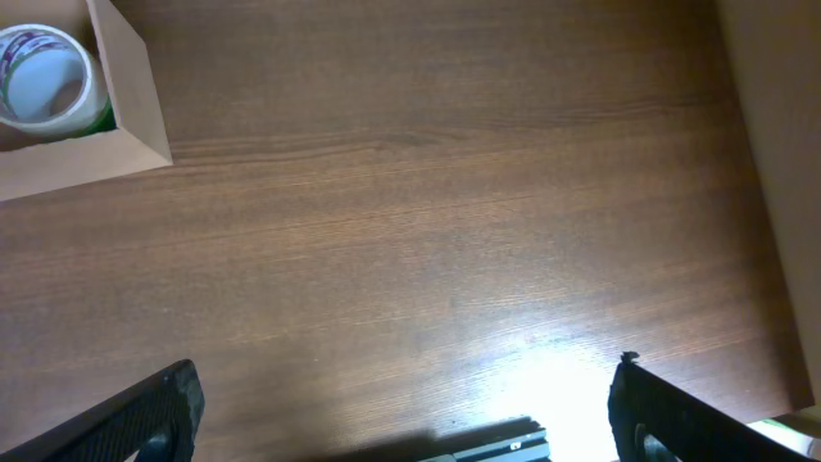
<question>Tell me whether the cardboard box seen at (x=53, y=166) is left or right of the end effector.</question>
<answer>left</answer>
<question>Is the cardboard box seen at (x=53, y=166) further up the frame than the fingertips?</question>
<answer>yes</answer>
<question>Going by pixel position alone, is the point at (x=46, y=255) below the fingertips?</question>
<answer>no</answer>
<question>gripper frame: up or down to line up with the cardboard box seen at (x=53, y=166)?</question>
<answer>down</answer>
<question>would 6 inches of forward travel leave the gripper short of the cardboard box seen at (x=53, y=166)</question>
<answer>yes</answer>
